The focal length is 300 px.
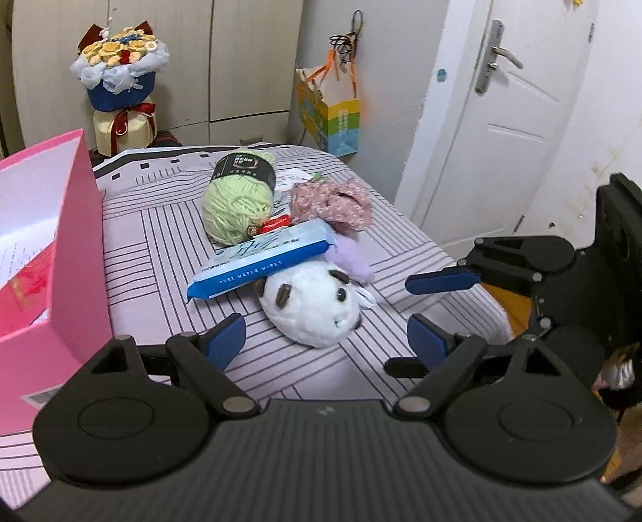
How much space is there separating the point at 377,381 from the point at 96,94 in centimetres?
81.0

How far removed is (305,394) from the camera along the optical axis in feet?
0.677

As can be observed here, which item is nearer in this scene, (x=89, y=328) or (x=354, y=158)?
(x=89, y=328)

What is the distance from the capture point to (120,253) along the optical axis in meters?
0.271

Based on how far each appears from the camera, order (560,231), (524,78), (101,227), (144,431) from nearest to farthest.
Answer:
1. (144,431)
2. (101,227)
3. (524,78)
4. (560,231)

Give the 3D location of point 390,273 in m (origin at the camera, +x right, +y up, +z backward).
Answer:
(0.073, -0.028, -0.323)

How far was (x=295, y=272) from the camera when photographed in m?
0.208

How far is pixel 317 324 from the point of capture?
0.664 ft

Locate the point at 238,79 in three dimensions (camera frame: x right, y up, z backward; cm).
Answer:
(-31.2, 60.8, -93.1)

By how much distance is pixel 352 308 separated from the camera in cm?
21.6

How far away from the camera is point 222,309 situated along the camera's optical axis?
252 millimetres

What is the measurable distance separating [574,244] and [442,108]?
105.6 centimetres

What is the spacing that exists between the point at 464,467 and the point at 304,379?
7.59 inches

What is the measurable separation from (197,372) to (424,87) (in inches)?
28.32

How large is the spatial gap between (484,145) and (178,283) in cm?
90.6

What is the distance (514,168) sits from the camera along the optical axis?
96.1 cm

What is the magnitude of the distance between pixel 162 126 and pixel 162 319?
2.986ft

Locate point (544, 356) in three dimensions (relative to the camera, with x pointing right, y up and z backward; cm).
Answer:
(7.1, -3.5, -7.2)

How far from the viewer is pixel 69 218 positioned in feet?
0.520

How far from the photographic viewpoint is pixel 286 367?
0.222m

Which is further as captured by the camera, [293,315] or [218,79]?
[218,79]

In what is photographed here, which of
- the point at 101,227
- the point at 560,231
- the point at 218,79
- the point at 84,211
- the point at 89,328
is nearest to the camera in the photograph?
the point at 89,328

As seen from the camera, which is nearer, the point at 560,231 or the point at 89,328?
the point at 89,328
